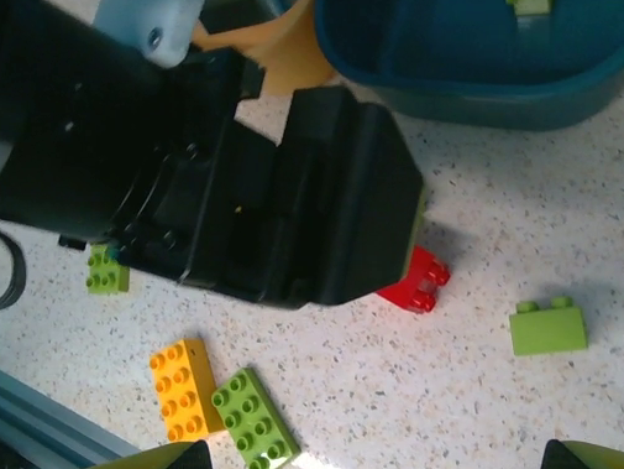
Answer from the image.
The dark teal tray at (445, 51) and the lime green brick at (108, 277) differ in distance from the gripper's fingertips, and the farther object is the lime green brick.
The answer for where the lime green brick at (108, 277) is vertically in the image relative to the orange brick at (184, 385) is up.
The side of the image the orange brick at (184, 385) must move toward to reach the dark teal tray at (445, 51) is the right.
